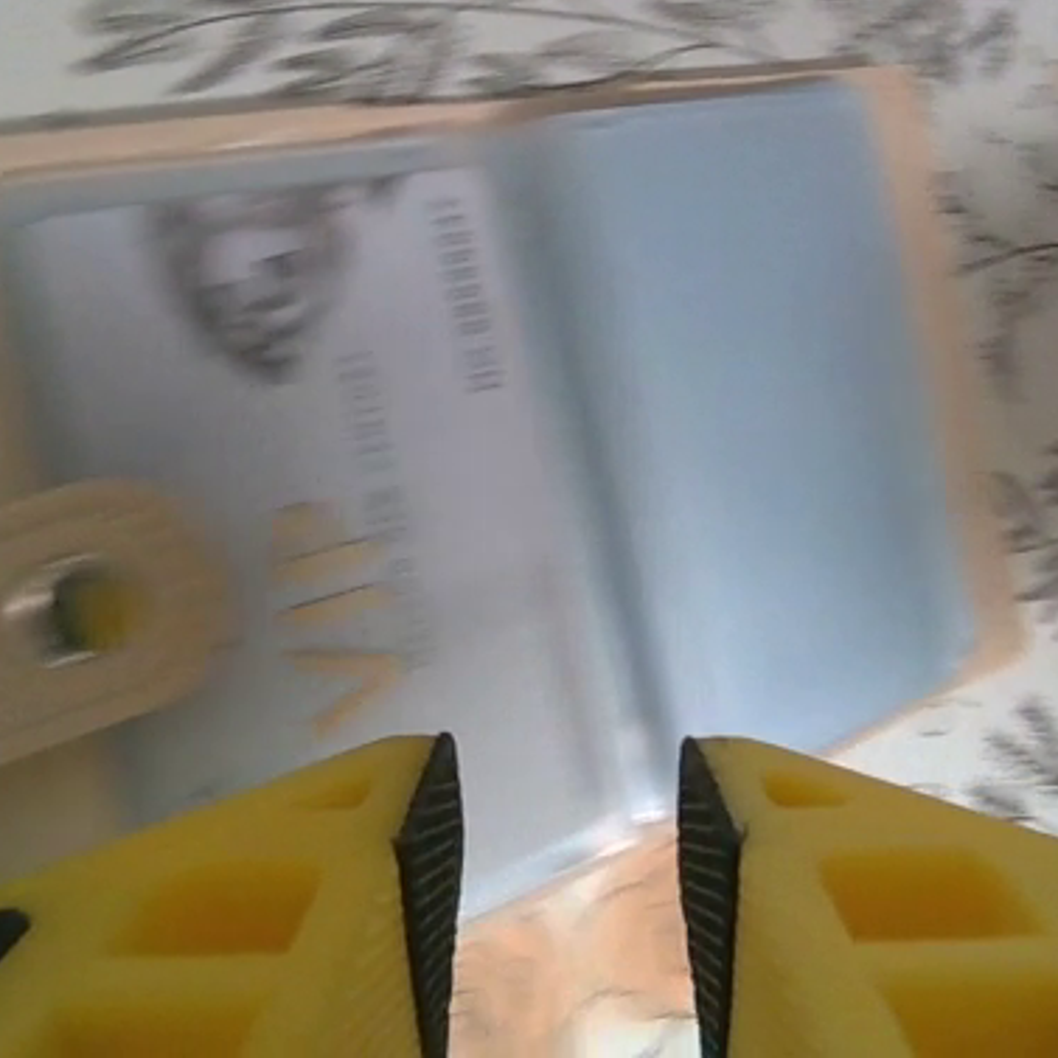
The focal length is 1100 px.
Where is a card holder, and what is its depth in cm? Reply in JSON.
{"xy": [551, 413], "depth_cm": 15.0}
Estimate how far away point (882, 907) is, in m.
0.071
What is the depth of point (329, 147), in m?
0.139
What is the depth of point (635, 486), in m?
0.153
